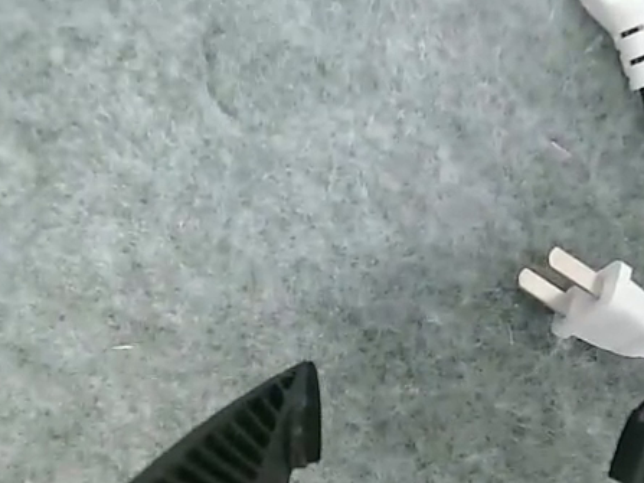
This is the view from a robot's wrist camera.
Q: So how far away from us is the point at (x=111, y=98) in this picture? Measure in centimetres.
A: Its depth is about 16.3 centimetres.
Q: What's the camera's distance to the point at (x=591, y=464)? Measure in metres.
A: Close to 0.177 metres.
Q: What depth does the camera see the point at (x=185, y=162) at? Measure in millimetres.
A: Looks like 165 millimetres.
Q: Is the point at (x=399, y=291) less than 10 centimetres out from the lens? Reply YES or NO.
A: NO
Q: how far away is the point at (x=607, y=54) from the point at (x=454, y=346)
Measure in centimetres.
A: Around 9.0 centimetres, point to point.
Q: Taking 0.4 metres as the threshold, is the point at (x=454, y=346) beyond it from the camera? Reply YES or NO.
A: NO
